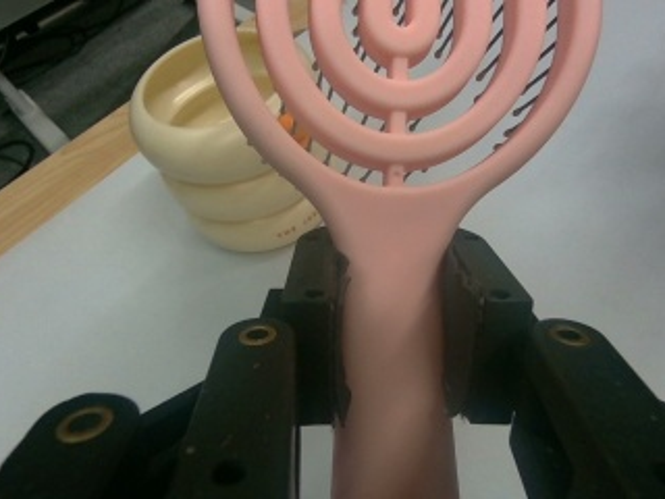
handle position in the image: 393,312
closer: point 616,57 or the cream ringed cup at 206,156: cream ringed cup at 206,156
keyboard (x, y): can't see any keyboard
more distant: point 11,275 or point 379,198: point 11,275
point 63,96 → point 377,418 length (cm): 179.5
